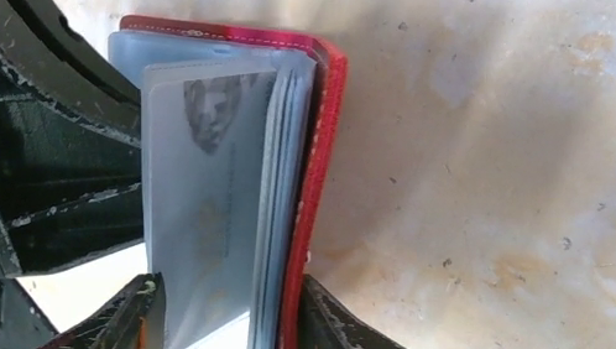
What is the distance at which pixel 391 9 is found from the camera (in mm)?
154

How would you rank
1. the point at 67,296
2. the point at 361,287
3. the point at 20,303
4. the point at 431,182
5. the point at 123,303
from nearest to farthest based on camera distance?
the point at 123,303 → the point at 431,182 → the point at 361,287 → the point at 67,296 → the point at 20,303

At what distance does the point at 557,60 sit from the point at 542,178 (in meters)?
0.03

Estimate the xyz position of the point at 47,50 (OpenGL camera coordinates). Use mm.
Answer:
(-66, 32, -130)

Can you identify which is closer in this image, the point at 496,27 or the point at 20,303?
the point at 496,27

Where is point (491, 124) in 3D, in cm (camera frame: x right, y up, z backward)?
(4.7, 1.3, -14.6)

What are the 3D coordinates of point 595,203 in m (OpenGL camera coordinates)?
(0.068, -0.007, -0.136)

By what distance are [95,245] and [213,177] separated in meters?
0.05

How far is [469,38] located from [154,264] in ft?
0.33

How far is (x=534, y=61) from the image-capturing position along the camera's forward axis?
13.8 cm

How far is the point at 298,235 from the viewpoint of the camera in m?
0.14

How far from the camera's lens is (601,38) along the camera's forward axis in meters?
0.13

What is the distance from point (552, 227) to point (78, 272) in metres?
0.24

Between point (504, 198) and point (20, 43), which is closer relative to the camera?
point (20, 43)

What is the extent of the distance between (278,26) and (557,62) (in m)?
0.08

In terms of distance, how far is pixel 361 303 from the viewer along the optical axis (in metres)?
0.18

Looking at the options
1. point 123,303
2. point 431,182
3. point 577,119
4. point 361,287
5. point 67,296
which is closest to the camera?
point 123,303

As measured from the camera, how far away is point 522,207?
146mm

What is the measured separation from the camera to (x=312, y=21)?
169mm

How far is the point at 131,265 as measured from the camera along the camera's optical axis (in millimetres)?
250

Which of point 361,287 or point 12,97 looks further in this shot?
point 361,287

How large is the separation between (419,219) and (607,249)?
4.7cm

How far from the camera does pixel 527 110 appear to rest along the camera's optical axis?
0.461 ft
